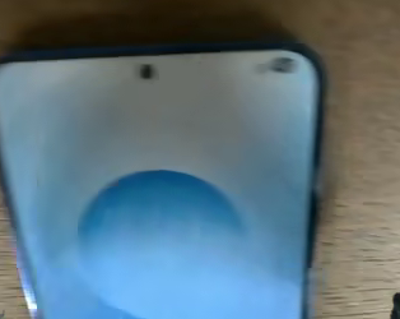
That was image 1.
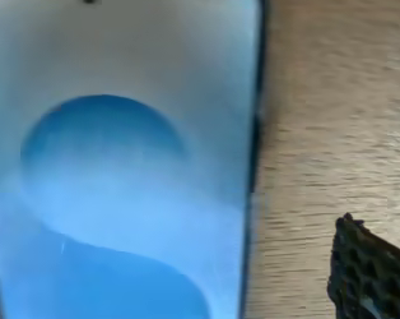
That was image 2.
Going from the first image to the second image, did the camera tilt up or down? down
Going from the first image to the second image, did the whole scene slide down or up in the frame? up
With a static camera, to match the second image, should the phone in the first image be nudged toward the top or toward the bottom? toward the top
